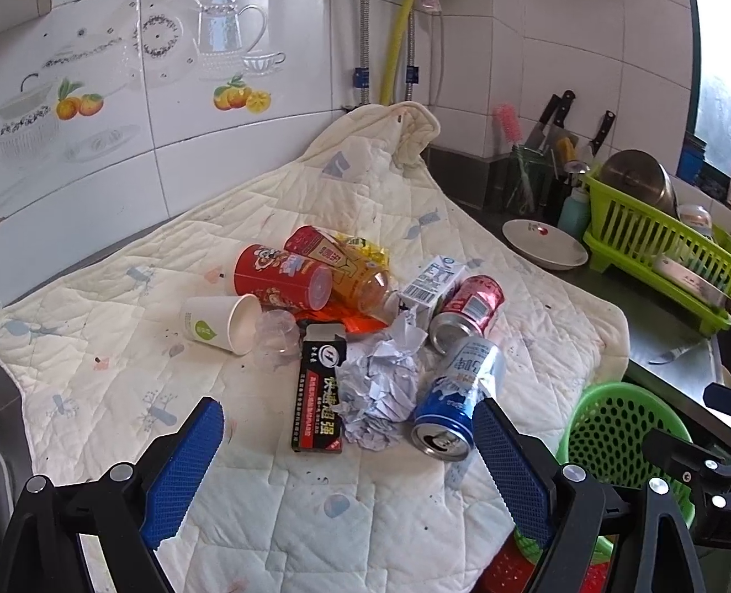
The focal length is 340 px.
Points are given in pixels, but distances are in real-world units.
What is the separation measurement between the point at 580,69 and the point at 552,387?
0.83m

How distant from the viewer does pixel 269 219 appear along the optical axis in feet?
1.68

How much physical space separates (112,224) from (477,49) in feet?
2.59

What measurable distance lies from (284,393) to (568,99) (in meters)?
0.95

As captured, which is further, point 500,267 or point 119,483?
point 500,267

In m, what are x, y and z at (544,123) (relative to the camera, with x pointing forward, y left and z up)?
(0.763, -0.501, 0.481)

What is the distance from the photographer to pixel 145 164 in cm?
36.6

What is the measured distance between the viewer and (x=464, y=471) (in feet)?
0.89

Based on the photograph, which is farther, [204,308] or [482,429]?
[204,308]

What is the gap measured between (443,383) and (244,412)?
0.647 feet

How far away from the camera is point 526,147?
2.286ft

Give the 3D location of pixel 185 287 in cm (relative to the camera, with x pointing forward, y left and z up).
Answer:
(43.7, 25.4, 1.5)

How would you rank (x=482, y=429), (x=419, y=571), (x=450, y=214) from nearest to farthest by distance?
1. (x=482, y=429)
2. (x=419, y=571)
3. (x=450, y=214)

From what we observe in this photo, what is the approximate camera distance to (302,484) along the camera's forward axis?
0.26 m

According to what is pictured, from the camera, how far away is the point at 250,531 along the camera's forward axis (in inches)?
8.61

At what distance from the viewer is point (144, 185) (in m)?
0.38

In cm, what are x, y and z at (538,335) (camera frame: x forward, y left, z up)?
(41.9, -23.5, -5.1)

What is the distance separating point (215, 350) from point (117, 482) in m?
0.34

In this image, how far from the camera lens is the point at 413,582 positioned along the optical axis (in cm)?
19.2

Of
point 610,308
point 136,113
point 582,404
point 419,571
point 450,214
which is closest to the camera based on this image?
point 419,571

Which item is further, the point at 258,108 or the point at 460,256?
the point at 460,256

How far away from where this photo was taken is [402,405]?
0.980 ft

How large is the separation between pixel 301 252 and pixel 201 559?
37.5cm
